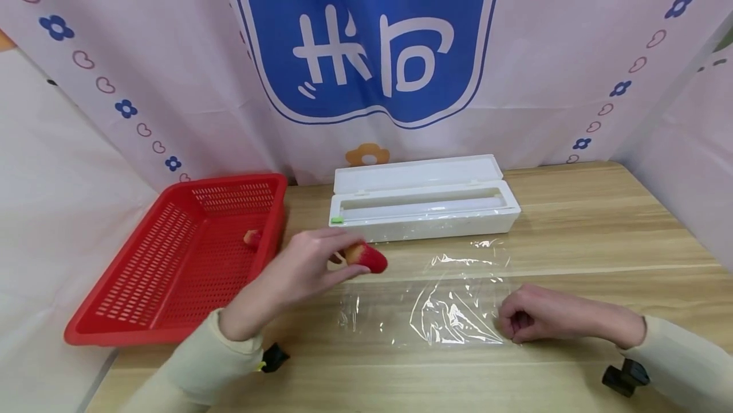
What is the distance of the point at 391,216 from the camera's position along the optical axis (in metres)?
0.534

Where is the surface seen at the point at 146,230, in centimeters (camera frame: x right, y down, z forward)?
(-43.0, 4.8, 51.8)

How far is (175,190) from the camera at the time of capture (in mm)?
578

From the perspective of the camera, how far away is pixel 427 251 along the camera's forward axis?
525mm

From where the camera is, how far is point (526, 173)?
65.9 cm

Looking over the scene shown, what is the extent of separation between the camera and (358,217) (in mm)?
540

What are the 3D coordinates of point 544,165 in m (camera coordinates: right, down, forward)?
(0.410, -0.111, 0.667)

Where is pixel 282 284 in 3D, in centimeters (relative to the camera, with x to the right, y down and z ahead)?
(-9.5, 8.8, 28.2)

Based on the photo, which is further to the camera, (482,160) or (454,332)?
(482,160)

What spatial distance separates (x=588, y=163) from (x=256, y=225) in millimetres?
790

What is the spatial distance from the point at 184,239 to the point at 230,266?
5.16 inches

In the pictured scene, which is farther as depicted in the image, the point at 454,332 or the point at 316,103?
the point at 316,103

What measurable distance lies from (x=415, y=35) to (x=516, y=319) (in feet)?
1.678

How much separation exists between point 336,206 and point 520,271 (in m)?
0.357

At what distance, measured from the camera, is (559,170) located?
650mm

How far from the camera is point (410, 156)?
2.055 feet

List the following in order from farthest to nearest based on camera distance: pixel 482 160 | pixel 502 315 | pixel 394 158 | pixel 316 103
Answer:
pixel 394 158 > pixel 482 160 > pixel 316 103 > pixel 502 315

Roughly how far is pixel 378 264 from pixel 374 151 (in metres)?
0.335

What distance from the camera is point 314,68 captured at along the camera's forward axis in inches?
17.76

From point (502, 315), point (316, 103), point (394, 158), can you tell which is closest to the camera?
point (502, 315)

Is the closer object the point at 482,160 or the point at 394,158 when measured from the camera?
the point at 482,160

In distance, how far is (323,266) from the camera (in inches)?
11.96

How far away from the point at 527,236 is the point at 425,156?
28.0cm
